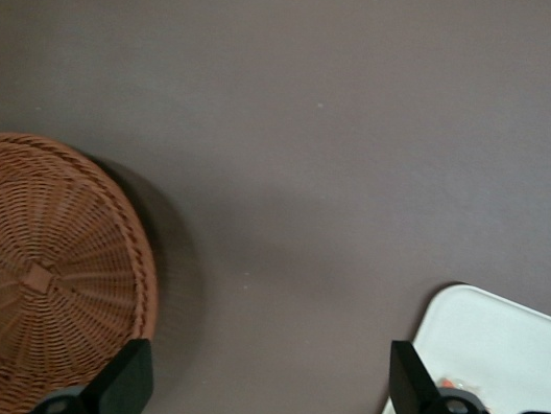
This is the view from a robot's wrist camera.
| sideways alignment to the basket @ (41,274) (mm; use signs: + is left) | +259 |
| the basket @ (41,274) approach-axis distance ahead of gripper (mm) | 250 |
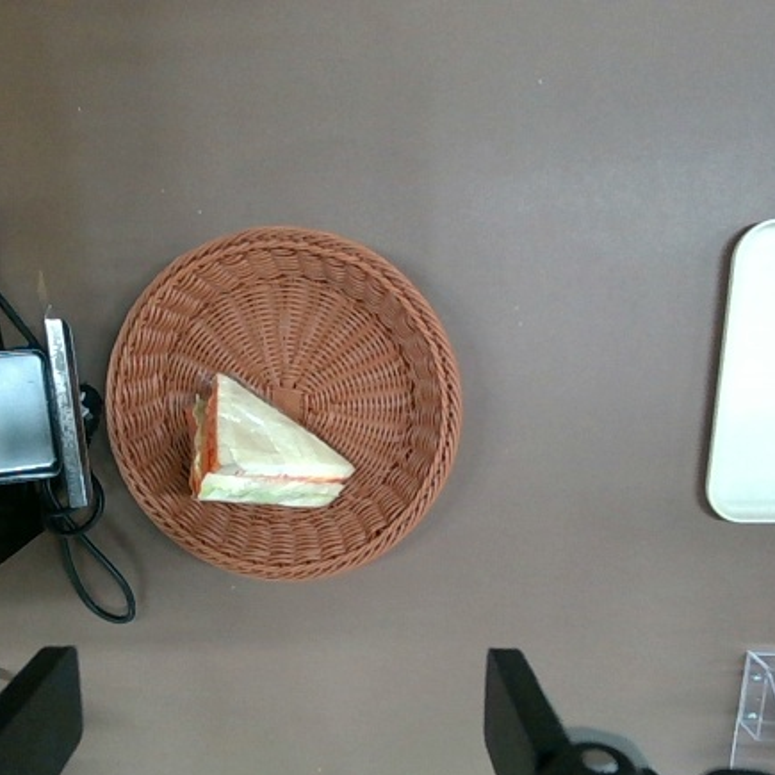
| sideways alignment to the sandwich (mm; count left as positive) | +43 |
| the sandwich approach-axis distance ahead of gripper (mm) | 366 |
